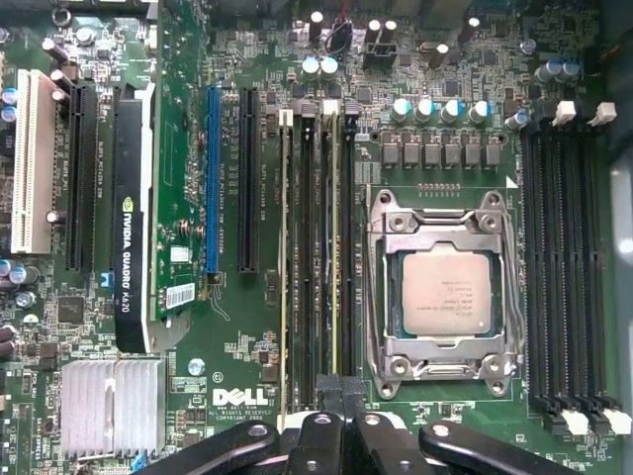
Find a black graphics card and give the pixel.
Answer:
(132,219)

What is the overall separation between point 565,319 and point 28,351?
0.875 ft

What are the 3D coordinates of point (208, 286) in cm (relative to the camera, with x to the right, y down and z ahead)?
(-5.2, 2.1, 19.3)

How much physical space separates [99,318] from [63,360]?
26 millimetres

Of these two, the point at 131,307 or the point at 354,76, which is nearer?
the point at 131,307

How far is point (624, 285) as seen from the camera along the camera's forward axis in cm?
19.5

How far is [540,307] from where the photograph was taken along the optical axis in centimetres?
19.7

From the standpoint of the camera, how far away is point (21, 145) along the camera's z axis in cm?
17.8

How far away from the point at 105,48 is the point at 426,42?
164 mm

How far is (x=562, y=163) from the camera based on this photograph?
0.201 meters

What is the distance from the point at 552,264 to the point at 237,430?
174 mm

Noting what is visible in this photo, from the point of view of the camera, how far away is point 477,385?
0.637 feet

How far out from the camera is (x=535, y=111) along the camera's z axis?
19.7 cm

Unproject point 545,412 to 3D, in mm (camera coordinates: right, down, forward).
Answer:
(112, 82, 189)

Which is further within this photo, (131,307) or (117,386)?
(117,386)

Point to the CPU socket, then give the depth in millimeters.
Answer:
(445,291), 190 millimeters

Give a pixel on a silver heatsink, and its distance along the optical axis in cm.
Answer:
(110, 401), 17.8 cm

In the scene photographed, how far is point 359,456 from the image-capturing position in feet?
0.343

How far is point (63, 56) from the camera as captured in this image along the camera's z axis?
0.631ft

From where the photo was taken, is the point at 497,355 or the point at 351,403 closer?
the point at 351,403
